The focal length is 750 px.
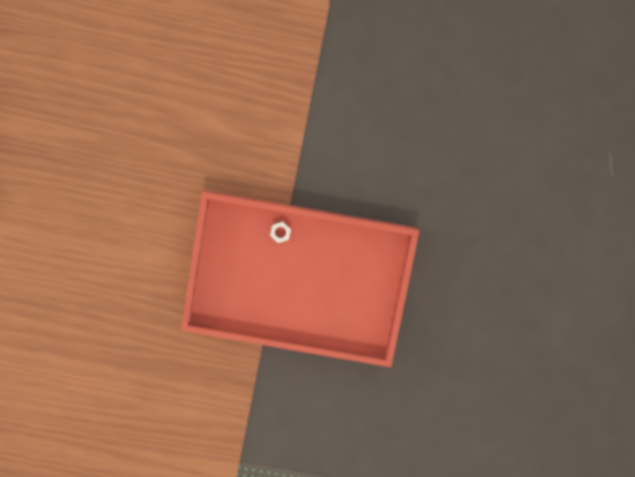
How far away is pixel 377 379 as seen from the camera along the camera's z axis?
0.421m

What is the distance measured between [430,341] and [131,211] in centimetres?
18.0

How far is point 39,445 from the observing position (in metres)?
0.425

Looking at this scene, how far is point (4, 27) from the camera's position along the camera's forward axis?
39.0cm

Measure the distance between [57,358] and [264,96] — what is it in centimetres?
18.6

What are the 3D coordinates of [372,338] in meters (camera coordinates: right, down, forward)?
(0.030, 0.055, 0.413)

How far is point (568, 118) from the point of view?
39.9 cm

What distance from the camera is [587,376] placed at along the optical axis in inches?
16.56

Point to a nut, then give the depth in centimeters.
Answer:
(280,224), 39.8 centimeters

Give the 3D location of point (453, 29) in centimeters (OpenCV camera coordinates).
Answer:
(7.1, -10.9, 39.2)

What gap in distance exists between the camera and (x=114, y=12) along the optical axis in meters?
0.389

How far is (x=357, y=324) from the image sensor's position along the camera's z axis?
16.20 inches

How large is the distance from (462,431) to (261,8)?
0.258 m

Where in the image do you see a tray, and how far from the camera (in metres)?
(299, 279), 0.408 metres

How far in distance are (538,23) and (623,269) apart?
14.0 centimetres

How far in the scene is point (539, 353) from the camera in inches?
16.48
